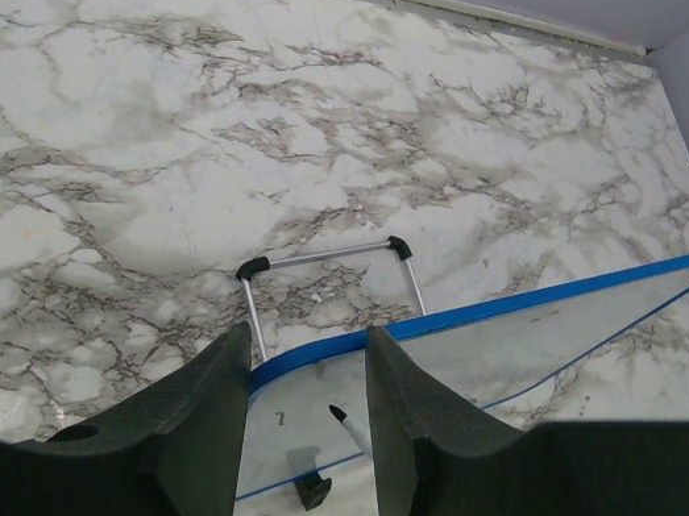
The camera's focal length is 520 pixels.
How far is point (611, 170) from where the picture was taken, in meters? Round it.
0.65 m, roughly.
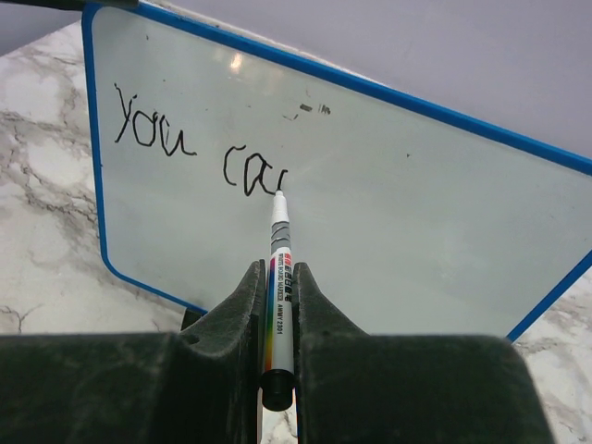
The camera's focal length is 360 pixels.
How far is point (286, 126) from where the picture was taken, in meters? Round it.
0.19 m, roughly.
